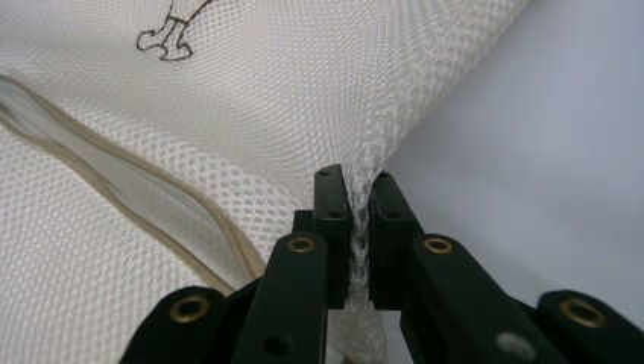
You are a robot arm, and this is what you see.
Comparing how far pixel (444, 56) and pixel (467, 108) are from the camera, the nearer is pixel (444, 56).
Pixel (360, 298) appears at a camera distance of 87mm.
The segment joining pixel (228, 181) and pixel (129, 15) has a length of 174mm.
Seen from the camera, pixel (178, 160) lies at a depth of 142mm.
